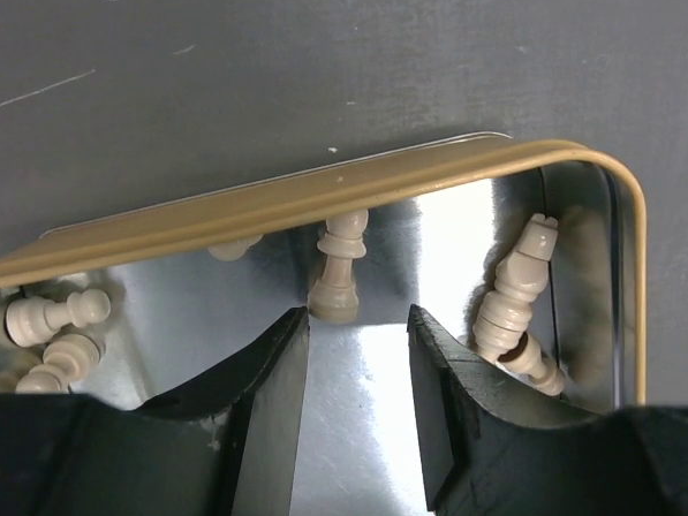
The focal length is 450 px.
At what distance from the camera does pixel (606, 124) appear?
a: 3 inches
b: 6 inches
b
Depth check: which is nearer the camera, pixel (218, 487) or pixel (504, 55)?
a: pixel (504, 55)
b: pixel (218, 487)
b
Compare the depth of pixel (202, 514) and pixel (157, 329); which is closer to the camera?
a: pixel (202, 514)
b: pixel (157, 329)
a
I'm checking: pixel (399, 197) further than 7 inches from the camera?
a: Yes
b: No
b
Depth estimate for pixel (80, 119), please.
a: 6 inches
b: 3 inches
a
